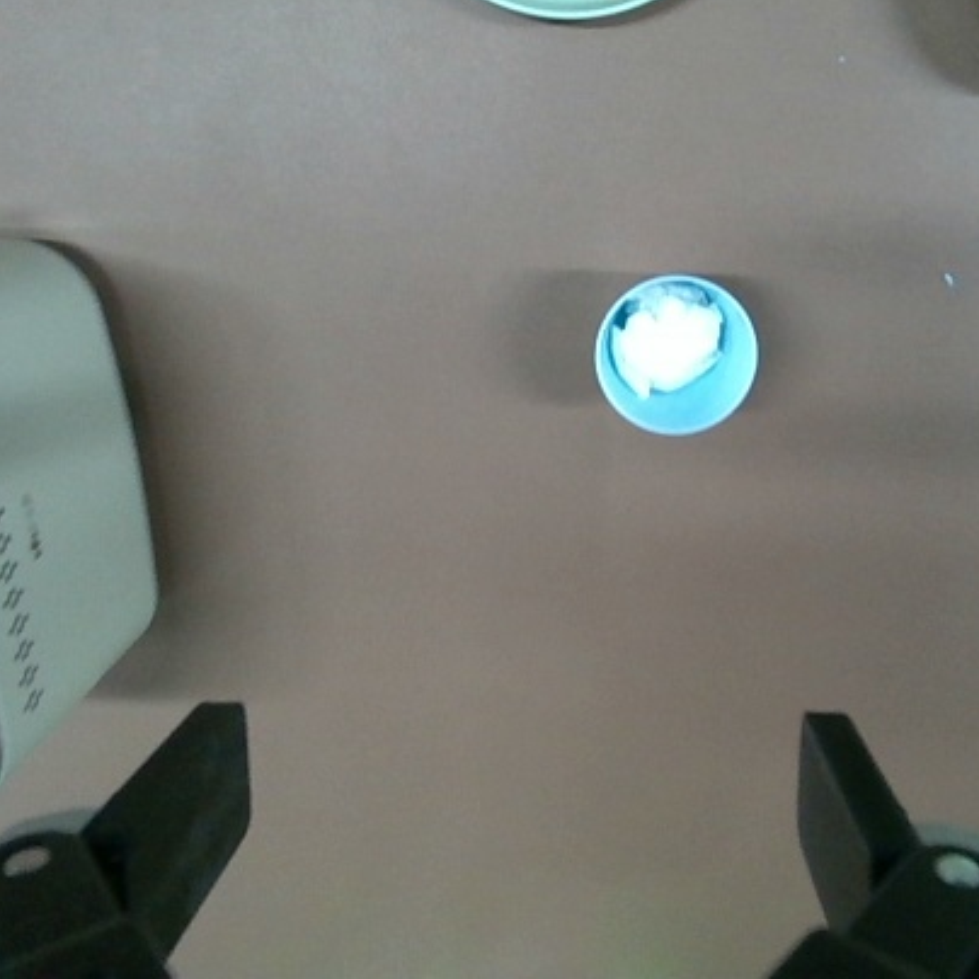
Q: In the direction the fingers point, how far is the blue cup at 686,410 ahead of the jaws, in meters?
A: 0.317 meters
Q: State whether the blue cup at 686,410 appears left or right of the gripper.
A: Right
